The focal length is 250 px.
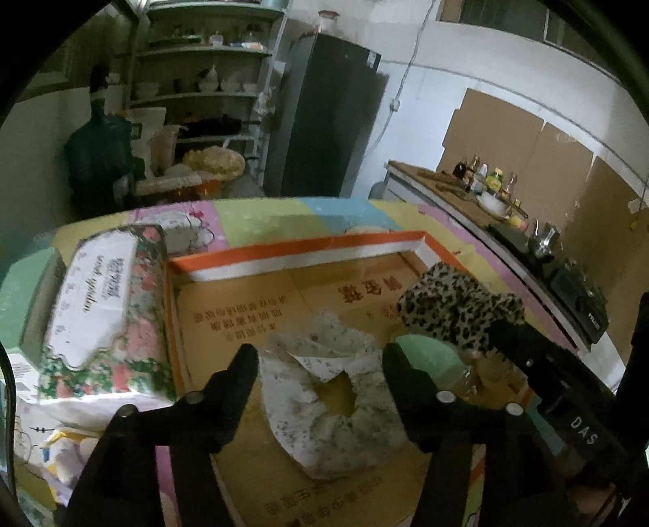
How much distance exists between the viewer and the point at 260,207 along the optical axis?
1.060ft

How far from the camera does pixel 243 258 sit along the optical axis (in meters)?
0.20

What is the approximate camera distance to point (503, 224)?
83.1 cm

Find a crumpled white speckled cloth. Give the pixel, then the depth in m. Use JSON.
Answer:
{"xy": [325, 410], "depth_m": 0.127}

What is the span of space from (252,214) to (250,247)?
0.422ft

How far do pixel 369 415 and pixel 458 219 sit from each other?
0.93 meters

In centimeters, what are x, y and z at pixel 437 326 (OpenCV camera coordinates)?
(9.0, 3.4, 17.9)

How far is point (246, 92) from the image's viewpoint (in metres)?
1.31

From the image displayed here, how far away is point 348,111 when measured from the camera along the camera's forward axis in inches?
62.46

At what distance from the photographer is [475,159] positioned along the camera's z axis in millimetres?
1135

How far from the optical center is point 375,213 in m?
0.39

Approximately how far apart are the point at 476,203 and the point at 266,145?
5.604 ft

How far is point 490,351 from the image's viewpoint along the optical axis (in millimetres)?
142

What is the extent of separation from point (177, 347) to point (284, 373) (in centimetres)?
7.2

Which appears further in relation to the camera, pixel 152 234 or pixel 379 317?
pixel 379 317

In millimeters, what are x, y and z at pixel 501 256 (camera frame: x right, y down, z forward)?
(636, -97, 718)

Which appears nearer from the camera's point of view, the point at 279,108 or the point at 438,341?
the point at 438,341

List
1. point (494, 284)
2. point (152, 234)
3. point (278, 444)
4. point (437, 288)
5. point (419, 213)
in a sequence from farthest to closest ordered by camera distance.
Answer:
point (419, 213) > point (494, 284) > point (437, 288) > point (152, 234) > point (278, 444)
